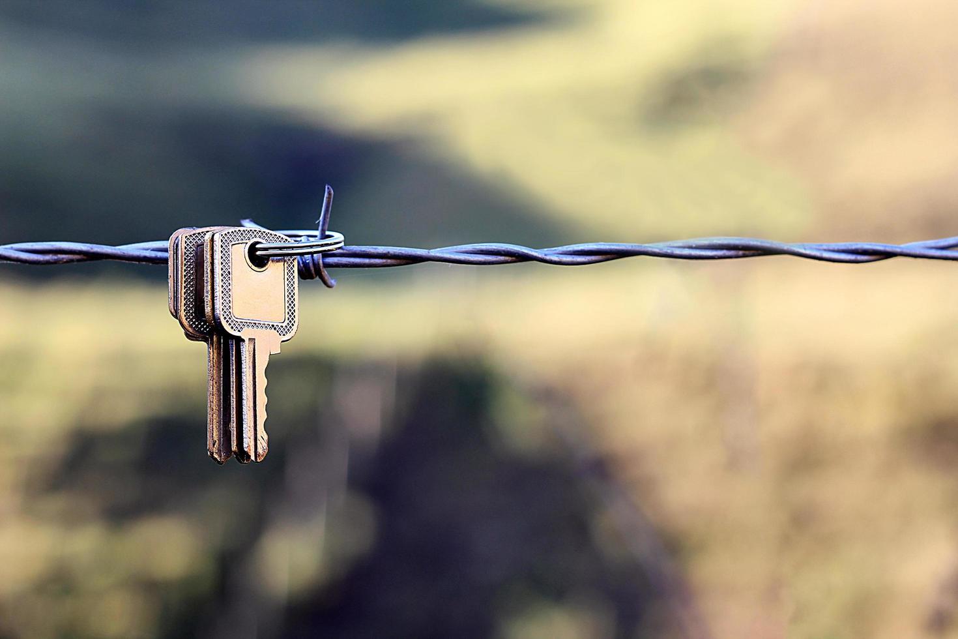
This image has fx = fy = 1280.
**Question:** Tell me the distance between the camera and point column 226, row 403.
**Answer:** Around 29.9 cm.

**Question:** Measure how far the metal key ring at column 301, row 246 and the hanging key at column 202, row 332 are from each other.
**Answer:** Around 3.0 cm.

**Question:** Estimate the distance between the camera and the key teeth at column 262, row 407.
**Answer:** Around 30.2 cm.

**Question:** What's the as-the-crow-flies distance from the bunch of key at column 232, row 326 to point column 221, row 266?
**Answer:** Around 1.4 cm.

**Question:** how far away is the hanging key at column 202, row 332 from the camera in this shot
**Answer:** Around 29.3 cm.

